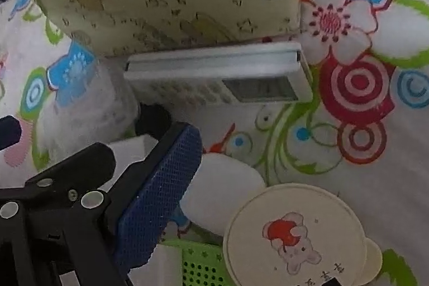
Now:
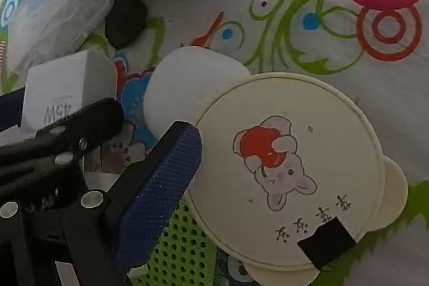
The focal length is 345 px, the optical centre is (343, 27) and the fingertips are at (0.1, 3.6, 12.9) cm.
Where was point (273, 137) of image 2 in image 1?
[291, 226]
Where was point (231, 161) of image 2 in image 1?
[261, 243]
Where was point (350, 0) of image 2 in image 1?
[332, 118]
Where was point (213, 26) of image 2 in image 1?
[227, 135]
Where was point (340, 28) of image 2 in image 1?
[325, 139]
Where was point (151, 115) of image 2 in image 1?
[189, 211]
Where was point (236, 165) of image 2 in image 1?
[265, 245]
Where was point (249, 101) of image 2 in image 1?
[273, 203]
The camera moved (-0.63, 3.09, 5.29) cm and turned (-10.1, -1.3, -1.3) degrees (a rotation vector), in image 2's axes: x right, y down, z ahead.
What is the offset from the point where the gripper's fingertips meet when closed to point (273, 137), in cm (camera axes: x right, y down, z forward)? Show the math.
In image 1: (291, 226)
Lens distortion: too large to triangulate
Depth by eye ~ 11.4 cm
Right of the camera ~ -2.4 cm
Down from the camera ~ 3.8 cm
From the fingertips = (right, down, depth) - fingertips = (-2.4, 3.8, 11.4) - (0.1, 3.6, 12.9) = (-2.5, 0.2, -1.5) cm
Would the fingertips close on that exact spot? maybe
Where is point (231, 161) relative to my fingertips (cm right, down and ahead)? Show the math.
In image 1: (261, 243)
Lens distortion: too large to triangulate
Depth by eye ~ 11.0 cm
Right of the camera ~ -3.9 cm
Down from the camera ~ 4.7 cm
From the fingertips = (right, down, depth) - fingertips = (-3.9, 4.7, 11.0) - (0.1, 3.6, 12.9) = (-4.0, 1.1, -1.9) cm
Would the fingertips close on that exact spot? maybe
